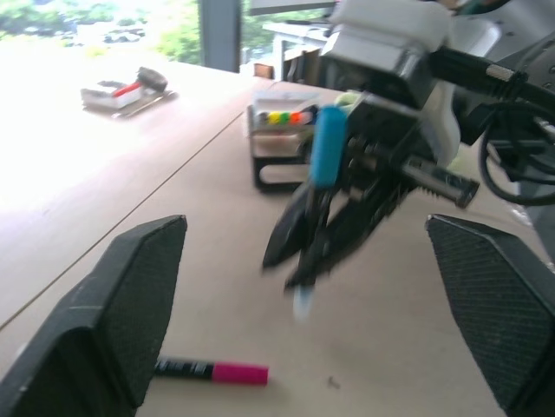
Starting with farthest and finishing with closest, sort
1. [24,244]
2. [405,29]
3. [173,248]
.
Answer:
1. [24,244]
2. [405,29]
3. [173,248]

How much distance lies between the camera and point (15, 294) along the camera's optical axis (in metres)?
0.23

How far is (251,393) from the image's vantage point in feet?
0.61

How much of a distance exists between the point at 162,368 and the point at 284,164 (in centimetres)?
23.0

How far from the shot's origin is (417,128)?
175 millimetres

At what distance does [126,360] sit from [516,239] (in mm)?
85

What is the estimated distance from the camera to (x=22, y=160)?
14.48 inches

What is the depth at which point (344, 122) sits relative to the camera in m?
0.14

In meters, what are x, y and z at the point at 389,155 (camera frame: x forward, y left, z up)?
(0.173, -0.057, 0.028)

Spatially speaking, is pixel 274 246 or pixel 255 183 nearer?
pixel 274 246

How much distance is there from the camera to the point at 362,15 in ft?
0.45

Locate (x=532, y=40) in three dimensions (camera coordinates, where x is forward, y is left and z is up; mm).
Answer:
(247, -187, 125)

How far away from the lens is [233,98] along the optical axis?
57.9cm

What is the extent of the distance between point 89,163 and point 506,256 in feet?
1.32

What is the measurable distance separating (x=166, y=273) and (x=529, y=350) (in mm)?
77

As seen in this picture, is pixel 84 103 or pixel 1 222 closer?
pixel 1 222

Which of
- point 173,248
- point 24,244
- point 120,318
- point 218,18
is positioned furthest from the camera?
point 218,18

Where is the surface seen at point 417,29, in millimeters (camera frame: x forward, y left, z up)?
(132, -55, 71)

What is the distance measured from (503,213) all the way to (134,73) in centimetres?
54.0

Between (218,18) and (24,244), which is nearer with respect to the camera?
(24,244)

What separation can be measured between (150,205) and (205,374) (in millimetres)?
182

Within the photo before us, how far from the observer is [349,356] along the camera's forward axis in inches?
8.23

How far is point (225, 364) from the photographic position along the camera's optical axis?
0.647 feet
